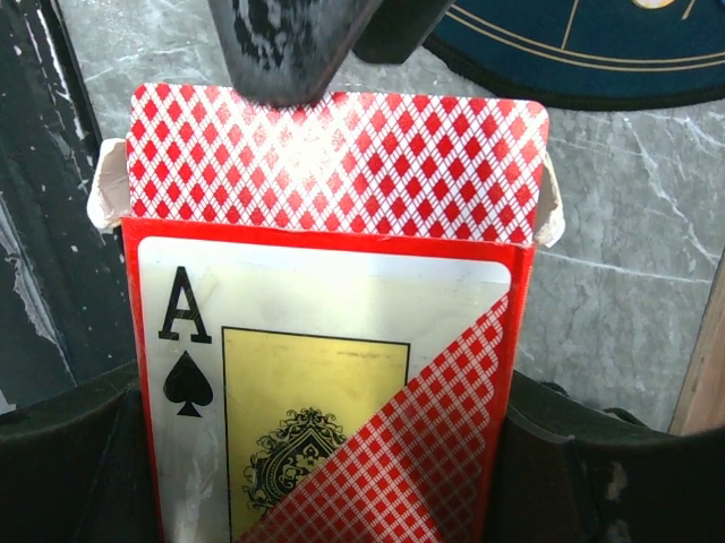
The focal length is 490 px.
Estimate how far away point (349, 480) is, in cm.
8.6
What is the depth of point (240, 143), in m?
0.07
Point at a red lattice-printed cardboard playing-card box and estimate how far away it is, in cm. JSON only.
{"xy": [354, 197], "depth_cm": 7.3}
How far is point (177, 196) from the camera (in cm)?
7.6
